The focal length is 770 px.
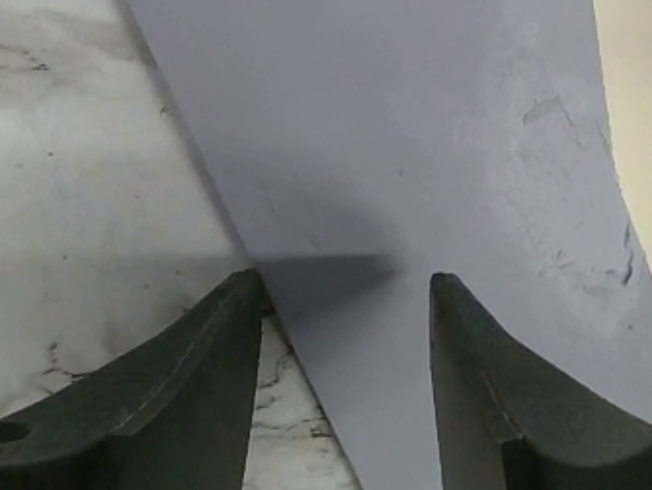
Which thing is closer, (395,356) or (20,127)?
(20,127)

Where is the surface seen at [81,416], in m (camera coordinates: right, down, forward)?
(-0.026, 0.018, 0.083)

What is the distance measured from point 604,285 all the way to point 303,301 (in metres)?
0.076

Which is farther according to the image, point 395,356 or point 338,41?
point 395,356

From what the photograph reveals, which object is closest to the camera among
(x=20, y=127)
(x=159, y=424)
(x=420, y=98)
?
(x=159, y=424)

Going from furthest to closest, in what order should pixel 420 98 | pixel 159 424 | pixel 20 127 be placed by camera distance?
pixel 420 98
pixel 20 127
pixel 159 424

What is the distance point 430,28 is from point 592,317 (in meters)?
0.084

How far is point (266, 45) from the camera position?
140mm

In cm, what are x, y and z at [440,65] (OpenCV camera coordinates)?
(2.3, -3.6, 15.2)

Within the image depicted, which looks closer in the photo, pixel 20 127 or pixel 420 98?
pixel 20 127

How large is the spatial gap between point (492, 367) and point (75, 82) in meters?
0.085

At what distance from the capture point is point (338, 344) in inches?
6.52

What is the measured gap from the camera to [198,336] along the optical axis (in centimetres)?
11.0

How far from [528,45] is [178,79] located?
72 mm

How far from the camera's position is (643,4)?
159 millimetres

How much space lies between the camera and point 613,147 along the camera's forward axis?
17.1 centimetres

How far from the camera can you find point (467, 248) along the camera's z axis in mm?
168

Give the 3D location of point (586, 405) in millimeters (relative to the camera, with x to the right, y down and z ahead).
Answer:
(29, 18, 83)

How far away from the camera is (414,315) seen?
0.169 meters

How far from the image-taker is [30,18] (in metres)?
0.127

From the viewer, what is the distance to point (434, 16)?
0.148 meters

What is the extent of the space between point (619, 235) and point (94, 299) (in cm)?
11.9
